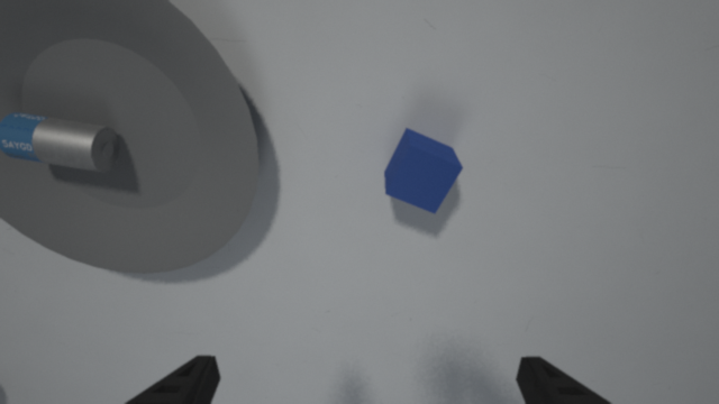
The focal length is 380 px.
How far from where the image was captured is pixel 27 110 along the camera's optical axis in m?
0.224

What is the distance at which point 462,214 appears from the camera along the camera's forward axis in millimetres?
251

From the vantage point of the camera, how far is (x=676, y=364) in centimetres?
30.9

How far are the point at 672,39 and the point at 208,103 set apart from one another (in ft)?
0.809

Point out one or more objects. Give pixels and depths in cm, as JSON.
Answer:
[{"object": "cube", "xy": [421, 171], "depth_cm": 20.4}, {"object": "plate", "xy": [155, 120], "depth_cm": 22.4}, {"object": "battery", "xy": [58, 141], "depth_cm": 20.6}]

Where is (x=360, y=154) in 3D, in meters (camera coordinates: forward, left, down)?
(0.233, 0.000, -0.029)

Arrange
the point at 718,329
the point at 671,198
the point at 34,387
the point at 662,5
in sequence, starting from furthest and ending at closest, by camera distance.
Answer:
the point at 34,387 > the point at 718,329 > the point at 671,198 > the point at 662,5

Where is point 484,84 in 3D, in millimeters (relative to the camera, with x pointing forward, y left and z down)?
(211, -69, -65)

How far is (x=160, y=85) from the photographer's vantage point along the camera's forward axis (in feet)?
0.702

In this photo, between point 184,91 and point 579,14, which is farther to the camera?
point 184,91

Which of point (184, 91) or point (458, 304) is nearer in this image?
point (184, 91)

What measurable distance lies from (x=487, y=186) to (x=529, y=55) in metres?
0.078

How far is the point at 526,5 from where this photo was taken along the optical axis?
192 millimetres

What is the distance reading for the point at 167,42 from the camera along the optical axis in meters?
0.194

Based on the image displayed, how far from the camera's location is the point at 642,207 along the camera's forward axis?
0.798 feet

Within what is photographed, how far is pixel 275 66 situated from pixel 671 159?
237 mm

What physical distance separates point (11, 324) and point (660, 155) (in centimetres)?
48.9

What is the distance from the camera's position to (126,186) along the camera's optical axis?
245 millimetres
